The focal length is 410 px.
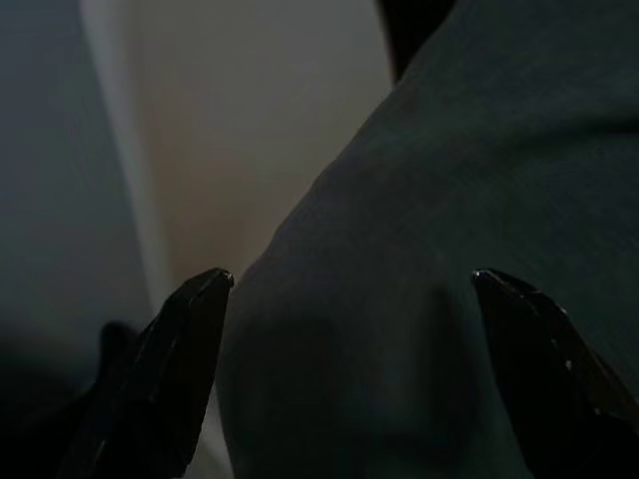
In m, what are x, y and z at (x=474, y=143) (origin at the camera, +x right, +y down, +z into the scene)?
(0.053, -0.032, 0.141)

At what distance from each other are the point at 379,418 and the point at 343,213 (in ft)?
0.242

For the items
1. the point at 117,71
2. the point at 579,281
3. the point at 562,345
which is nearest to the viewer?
the point at 562,345

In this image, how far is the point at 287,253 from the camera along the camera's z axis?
0.158 metres

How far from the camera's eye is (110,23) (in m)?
0.232

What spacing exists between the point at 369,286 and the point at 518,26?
0.344ft

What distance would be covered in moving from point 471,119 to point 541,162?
0.028 meters

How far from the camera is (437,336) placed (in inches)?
5.04

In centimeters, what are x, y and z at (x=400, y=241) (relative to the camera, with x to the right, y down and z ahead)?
(2.8, 0.3, 14.3)

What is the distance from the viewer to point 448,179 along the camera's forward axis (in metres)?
0.143

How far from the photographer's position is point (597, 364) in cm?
7.2

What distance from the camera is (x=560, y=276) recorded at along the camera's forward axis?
0.122 metres

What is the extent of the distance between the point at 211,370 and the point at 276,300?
0.051 metres

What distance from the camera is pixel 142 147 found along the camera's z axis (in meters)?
0.254

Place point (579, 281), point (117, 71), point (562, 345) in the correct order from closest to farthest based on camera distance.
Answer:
point (562, 345) → point (579, 281) → point (117, 71)

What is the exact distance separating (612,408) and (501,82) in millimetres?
115

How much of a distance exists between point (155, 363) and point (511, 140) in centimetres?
12.5

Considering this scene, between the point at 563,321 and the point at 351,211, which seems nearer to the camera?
the point at 563,321

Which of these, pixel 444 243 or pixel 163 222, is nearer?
pixel 444 243

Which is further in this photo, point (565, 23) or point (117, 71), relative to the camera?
point (117, 71)

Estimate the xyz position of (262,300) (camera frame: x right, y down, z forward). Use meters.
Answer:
(-0.022, 0.024, 0.147)

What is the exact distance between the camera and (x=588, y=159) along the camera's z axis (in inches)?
5.06

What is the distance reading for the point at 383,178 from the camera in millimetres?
154
